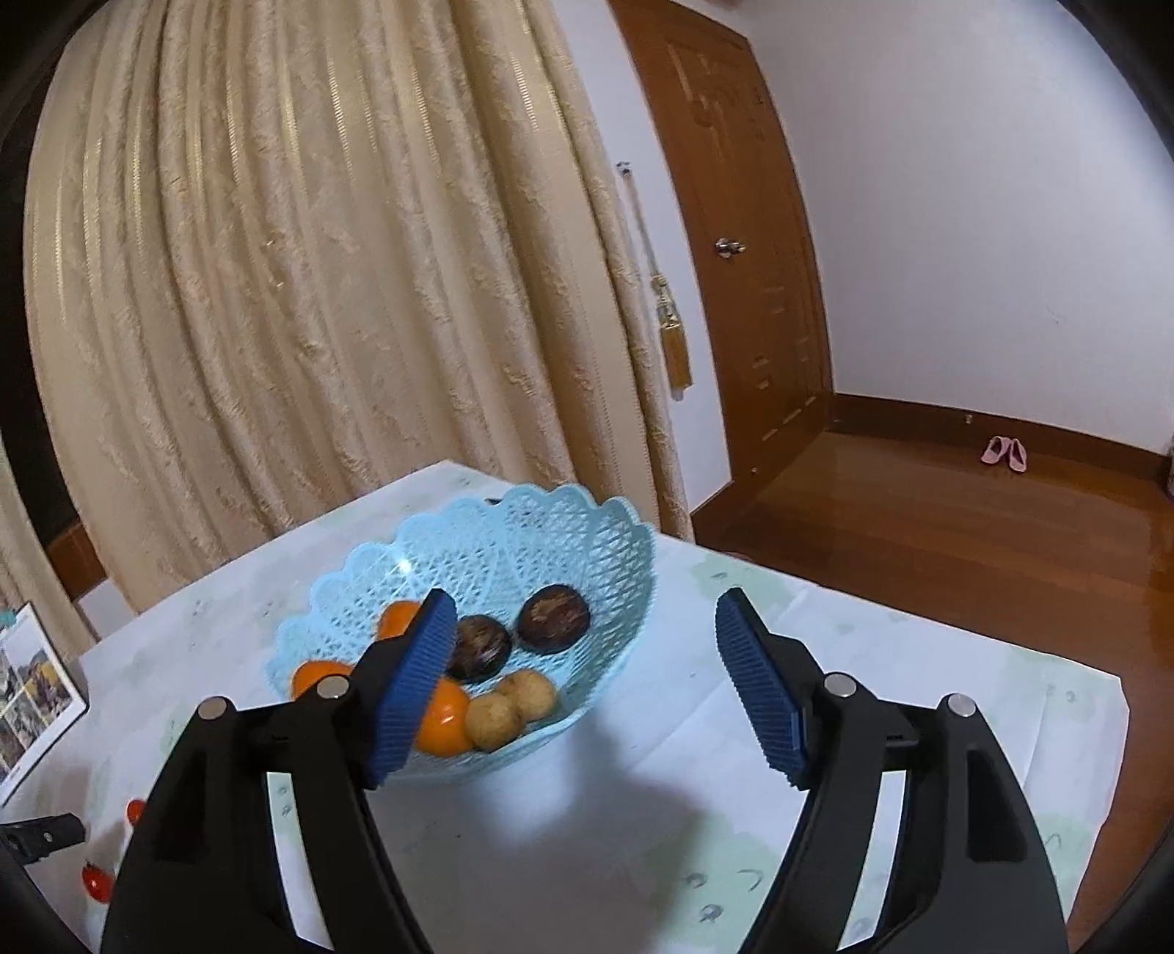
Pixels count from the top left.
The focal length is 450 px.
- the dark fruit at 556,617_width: 4.0 cm.
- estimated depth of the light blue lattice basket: 29.9 cm.
